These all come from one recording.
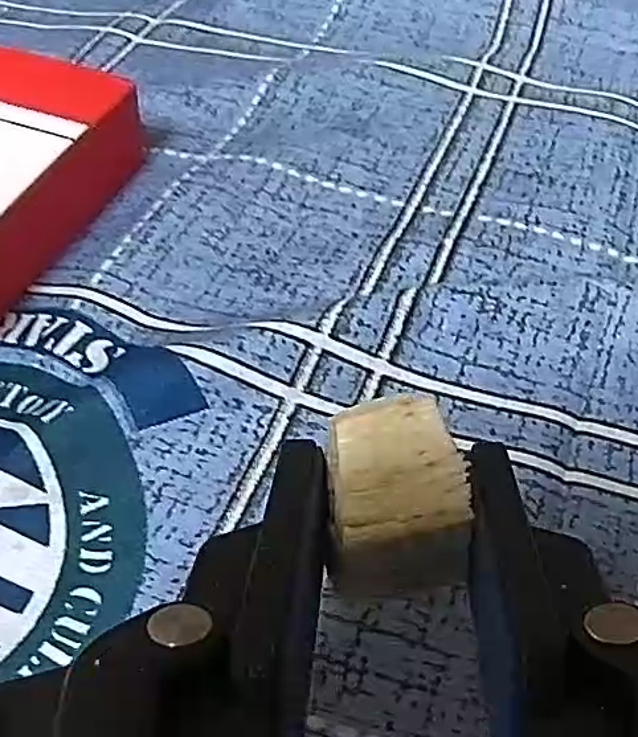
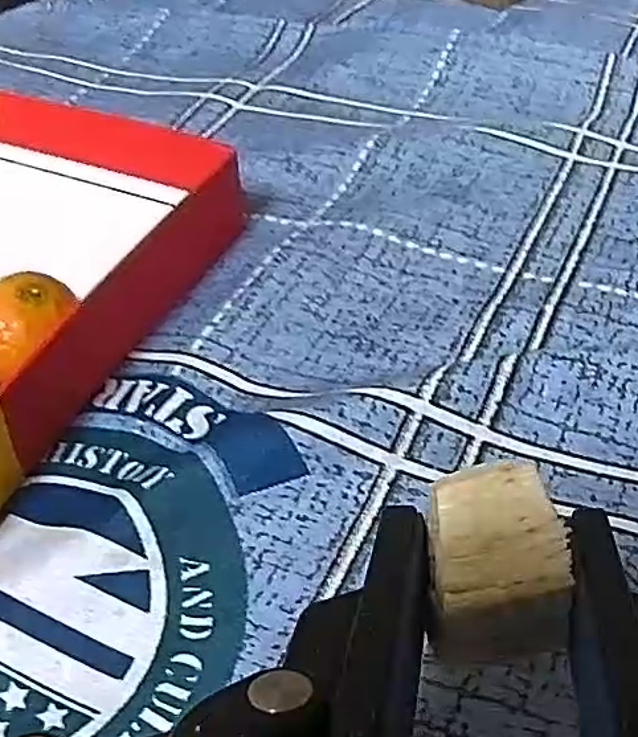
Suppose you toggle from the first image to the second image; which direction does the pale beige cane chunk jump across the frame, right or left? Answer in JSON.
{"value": "right"}
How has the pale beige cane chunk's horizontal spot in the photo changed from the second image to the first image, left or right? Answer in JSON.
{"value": "left"}
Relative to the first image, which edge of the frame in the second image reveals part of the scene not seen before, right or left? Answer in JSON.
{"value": "left"}
